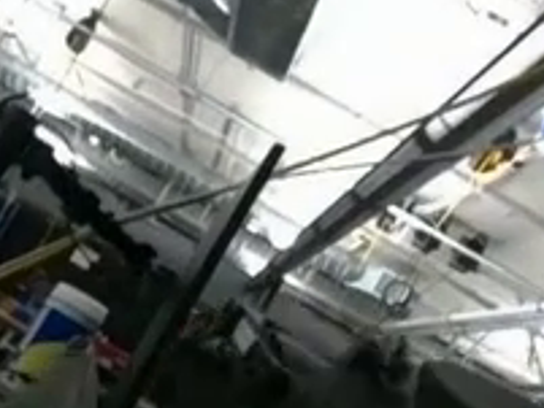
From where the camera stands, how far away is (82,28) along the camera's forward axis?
4467mm

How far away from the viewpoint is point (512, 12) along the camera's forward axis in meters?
3.182

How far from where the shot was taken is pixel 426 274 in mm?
4653

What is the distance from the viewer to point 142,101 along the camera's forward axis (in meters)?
4.643

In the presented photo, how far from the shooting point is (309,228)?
447.7 cm

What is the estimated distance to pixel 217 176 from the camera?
15.687 feet

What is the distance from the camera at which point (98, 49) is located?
454.1 cm

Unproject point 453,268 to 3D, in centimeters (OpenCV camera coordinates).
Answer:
(92.0, 33.7, 464.9)

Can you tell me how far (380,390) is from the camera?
48.2 cm

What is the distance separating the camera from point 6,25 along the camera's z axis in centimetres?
448.7
